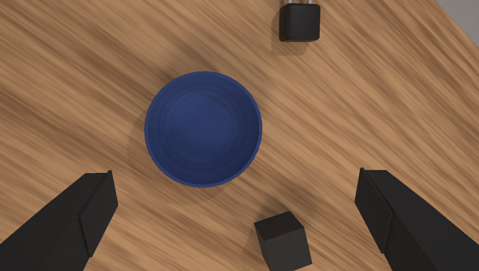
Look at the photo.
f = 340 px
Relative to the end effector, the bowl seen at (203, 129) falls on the left.
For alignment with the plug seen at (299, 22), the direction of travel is right.
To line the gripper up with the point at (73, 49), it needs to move 13.9 cm left.
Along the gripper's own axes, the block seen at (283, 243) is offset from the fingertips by 4.4 cm right, 16.3 cm down and 14.9 cm forward.
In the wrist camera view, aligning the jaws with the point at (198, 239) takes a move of 3.8 cm left and 17.9 cm down.
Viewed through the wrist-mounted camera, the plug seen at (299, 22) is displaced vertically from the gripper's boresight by 2.5 cm up.
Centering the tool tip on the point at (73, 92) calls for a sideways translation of 14.2 cm left.
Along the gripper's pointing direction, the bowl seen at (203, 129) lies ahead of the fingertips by 19.8 cm.
